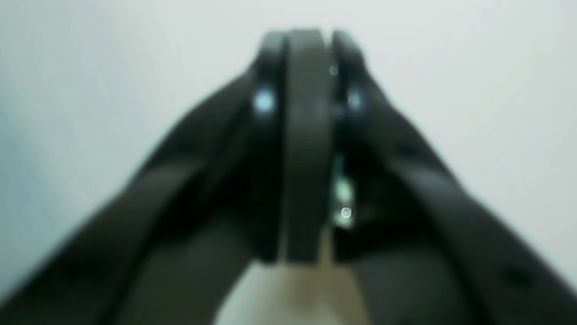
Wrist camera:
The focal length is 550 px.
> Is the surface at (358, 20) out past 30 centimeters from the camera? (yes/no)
No.
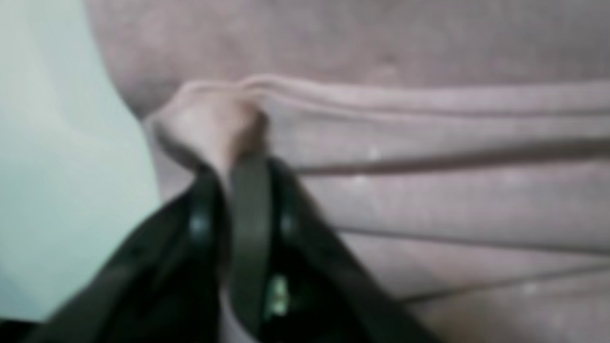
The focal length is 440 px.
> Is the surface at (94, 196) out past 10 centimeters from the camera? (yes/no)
Yes.
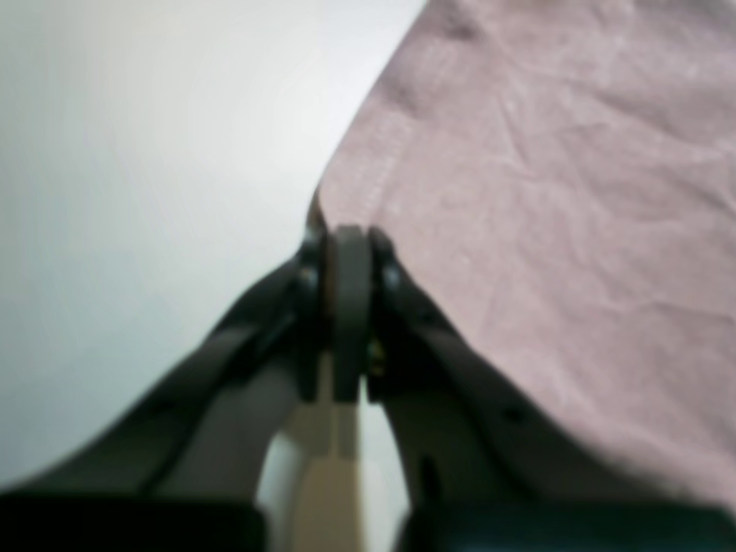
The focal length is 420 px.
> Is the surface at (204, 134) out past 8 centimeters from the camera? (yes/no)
Yes.
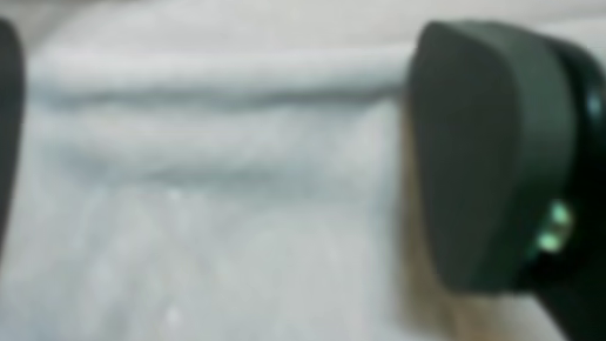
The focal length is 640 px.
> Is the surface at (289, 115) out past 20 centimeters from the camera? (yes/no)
No.
